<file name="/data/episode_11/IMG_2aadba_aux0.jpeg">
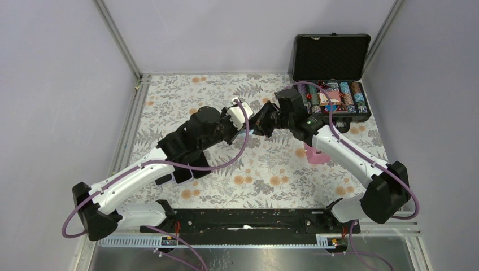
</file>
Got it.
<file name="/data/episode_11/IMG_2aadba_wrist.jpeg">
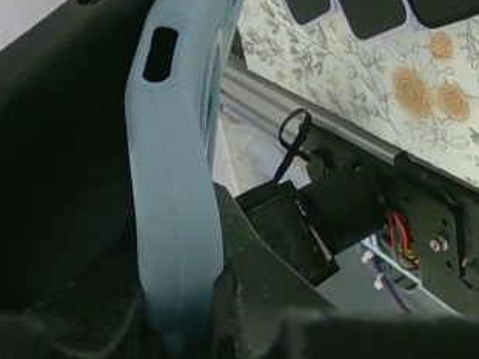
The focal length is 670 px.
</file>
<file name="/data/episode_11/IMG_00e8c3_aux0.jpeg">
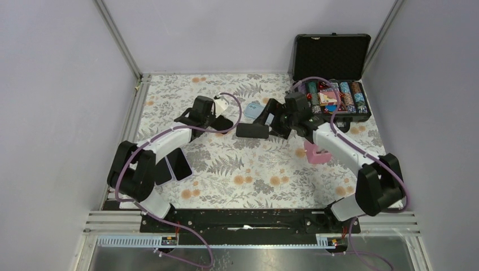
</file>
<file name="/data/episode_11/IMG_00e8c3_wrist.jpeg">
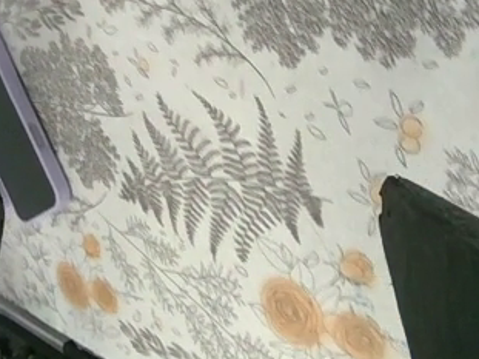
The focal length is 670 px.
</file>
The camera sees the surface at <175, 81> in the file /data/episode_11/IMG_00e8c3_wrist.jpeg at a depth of 36.5cm.
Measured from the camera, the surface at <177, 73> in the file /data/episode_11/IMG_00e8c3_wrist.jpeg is 36.1cm away.
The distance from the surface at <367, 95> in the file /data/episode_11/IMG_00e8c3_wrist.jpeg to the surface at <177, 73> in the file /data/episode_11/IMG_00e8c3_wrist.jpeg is 11.5cm.
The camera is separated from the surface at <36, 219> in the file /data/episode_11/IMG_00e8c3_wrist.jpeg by 52.0cm.
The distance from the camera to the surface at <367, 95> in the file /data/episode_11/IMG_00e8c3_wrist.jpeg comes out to 29.1cm.
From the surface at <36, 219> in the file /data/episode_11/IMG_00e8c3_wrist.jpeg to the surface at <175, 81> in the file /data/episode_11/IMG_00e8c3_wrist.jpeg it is 21.7cm.
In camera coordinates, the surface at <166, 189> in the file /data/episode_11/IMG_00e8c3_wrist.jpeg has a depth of 40.1cm.
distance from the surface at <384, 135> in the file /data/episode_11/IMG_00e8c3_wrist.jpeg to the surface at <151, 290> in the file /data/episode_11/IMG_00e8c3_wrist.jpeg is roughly 21.8cm
